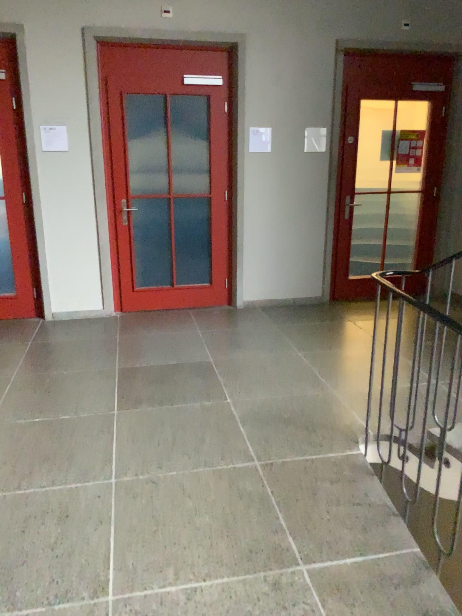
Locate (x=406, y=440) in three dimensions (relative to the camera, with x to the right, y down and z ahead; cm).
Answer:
(86, 68, 247)

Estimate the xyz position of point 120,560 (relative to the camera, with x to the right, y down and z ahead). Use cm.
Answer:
(-41, 96, 188)

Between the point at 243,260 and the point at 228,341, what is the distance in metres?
1.09

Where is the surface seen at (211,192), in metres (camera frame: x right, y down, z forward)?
(-0.17, -1.03, 4.80)

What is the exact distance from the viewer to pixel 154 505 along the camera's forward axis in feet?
7.13

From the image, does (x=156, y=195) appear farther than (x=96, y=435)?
Yes

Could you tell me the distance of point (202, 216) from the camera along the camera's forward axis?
4918 millimetres

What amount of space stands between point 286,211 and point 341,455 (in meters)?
2.89

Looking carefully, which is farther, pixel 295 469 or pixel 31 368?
pixel 31 368

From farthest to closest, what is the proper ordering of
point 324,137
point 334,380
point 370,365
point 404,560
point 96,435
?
point 324,137
point 334,380
point 96,435
point 370,365
point 404,560

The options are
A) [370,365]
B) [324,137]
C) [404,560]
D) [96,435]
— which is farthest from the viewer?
[324,137]

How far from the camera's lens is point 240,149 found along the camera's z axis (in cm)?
471

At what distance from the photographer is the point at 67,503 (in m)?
2.18

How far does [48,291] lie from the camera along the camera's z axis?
4.66m

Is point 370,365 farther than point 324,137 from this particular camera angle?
No

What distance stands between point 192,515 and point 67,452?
0.81 m

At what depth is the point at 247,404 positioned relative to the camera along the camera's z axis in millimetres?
3104

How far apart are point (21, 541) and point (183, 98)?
3.82m

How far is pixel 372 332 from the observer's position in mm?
2611

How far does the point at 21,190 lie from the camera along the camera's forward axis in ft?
14.8

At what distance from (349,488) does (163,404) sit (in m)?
1.25

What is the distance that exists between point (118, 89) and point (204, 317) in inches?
85.2

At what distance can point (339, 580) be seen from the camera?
5.93ft
